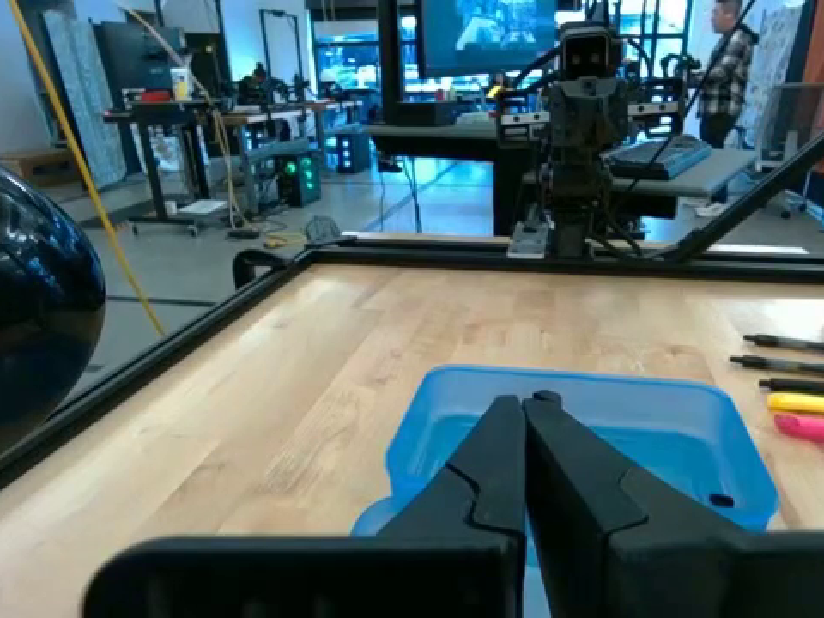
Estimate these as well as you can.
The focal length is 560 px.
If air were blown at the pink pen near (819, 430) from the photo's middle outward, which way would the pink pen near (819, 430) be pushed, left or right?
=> right
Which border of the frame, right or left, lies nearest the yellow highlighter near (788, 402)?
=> right
